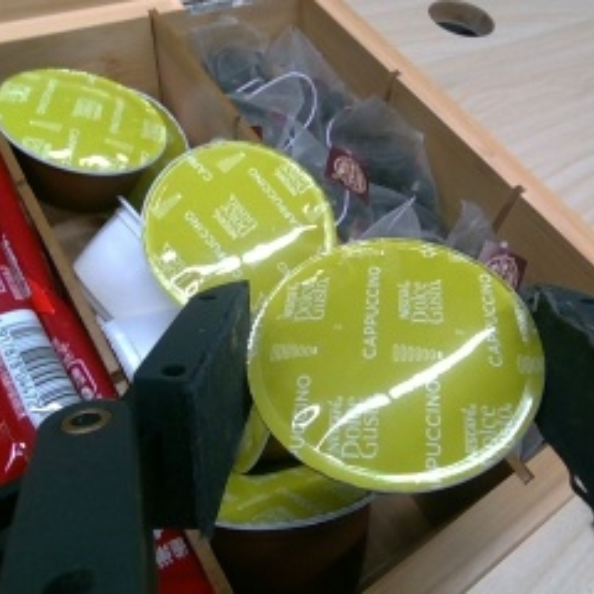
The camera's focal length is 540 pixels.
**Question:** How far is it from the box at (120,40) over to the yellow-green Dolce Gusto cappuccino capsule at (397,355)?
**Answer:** approximately 19.6cm

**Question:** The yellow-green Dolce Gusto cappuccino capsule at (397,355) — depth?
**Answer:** approximately 8.2cm

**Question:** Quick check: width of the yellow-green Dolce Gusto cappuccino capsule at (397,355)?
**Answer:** approximately 4.5cm

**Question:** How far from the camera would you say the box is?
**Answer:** approximately 21.1cm

